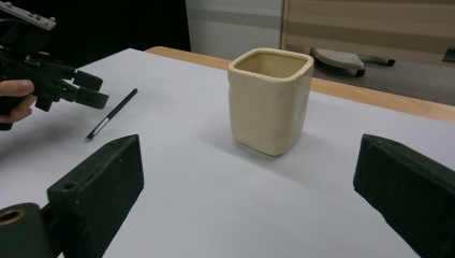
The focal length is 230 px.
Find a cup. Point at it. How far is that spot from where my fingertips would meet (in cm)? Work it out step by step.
Where the fingertips would meet: at (245, 142), depth ~ 11.2 cm
Cup: at (263, 87), depth ~ 23.5 cm
Ahead = object depth - fingertip depth = 23.5 - 11.2 = 12.3 cm
Right of the fingertips ~ 2.8 cm
Down from the fingertips ~ -4.8 cm
Straight-line distance = sqrt(ahead**2 + right**2 + down**2) = sqrt(12.3**2 + 2.8**2 + (-4.8)**2) = 13.5 cm
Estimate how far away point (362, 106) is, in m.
0.371
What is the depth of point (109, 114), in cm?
39.0
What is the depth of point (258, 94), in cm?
24.3
